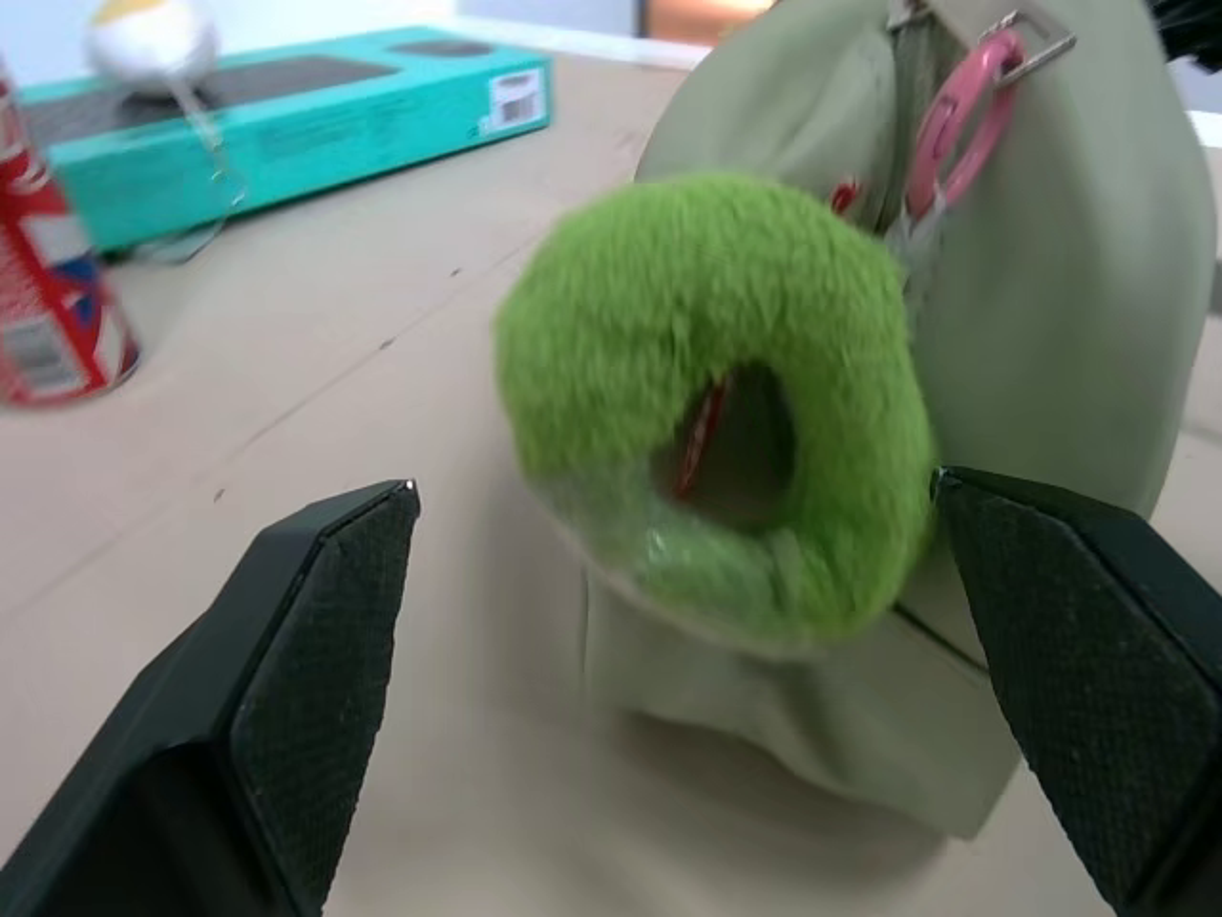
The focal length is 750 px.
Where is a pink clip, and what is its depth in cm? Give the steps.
Pixel: (999, 52)
Opposite edges: (930, 106), (995, 143)
Size in the image = √((995 - 930)² + (143 - 106)²) = 75 px
Actual size ≈ 1.1 cm
Depth = focal length × actual size / size in the image = 750 × 1.1 / 75 = 11.0 cm
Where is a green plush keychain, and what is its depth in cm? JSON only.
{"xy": [680, 281], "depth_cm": 8.9}
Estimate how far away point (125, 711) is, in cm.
5.9
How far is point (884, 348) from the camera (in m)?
0.090
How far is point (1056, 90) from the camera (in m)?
0.100
